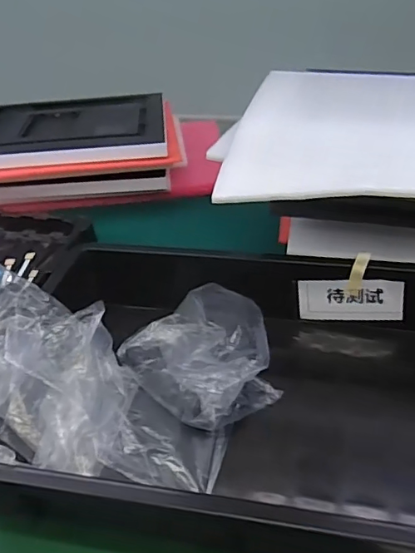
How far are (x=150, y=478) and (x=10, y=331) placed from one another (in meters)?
0.171

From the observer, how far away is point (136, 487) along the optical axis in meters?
0.373

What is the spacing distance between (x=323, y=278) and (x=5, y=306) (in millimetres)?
310

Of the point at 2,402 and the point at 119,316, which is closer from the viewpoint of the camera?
the point at 2,402

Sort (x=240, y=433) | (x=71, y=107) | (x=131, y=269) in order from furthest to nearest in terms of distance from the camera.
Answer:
(x=71, y=107)
(x=131, y=269)
(x=240, y=433)

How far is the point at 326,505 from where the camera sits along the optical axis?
39.7 centimetres

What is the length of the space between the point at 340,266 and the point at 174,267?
0.200m

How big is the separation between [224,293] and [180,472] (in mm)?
158

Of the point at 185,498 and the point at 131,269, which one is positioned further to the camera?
the point at 131,269

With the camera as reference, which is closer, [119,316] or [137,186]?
[119,316]

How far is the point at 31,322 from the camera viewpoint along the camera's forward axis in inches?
17.71

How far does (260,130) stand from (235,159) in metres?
0.064

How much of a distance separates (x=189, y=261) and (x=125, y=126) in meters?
0.266

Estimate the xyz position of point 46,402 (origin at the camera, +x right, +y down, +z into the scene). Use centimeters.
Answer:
(-12.9, 10.1, 41.4)

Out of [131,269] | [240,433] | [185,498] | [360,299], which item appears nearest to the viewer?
[185,498]

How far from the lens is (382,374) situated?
1.743 ft

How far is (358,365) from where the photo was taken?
0.544 meters

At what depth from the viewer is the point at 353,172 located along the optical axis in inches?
17.53

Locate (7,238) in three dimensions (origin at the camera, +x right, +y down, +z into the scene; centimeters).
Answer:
(-26.2, -5.0, 67.2)

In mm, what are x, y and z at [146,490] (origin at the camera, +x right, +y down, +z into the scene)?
(-44, 154, 374)

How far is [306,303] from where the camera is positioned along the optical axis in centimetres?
55.3

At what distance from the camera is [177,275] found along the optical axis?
2.047ft

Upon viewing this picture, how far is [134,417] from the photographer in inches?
17.07
